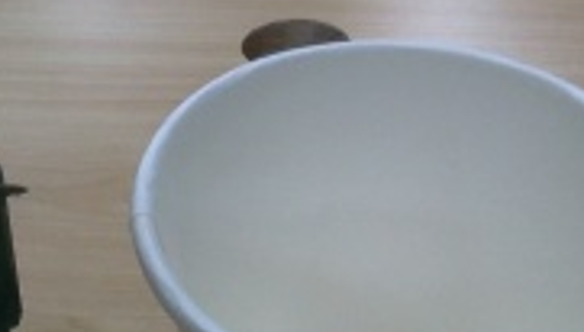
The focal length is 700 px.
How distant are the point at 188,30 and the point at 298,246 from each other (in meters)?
0.21

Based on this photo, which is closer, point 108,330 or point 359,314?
point 359,314

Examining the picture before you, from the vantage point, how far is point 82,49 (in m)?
0.32

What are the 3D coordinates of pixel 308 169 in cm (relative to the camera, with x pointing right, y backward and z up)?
(0.3, -14.0, -0.1)

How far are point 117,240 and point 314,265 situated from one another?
9.5 centimetres

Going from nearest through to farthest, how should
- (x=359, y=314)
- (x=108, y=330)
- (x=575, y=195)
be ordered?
(x=575, y=195)
(x=359, y=314)
(x=108, y=330)

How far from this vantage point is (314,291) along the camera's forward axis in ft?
0.51

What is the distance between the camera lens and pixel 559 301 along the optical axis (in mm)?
124

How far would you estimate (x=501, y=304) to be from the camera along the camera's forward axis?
142mm

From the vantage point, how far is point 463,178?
138mm

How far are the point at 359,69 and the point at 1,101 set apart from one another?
204 millimetres

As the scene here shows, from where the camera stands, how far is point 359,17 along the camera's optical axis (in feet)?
1.11

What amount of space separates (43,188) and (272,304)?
0.420ft

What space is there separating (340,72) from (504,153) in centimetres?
3.4

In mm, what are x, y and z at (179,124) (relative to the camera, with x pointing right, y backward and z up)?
(-18, -114, 7)

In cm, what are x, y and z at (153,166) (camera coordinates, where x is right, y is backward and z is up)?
(-2.1, -10.6, 0.0)

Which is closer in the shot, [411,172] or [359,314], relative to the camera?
[411,172]

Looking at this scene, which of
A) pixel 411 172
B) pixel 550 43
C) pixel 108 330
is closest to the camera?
pixel 411 172

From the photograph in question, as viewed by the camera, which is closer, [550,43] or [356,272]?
[356,272]

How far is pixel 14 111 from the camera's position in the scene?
28.2 centimetres

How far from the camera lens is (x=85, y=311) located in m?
0.20

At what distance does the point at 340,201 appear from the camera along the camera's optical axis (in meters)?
0.14

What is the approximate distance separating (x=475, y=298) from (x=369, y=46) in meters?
0.06
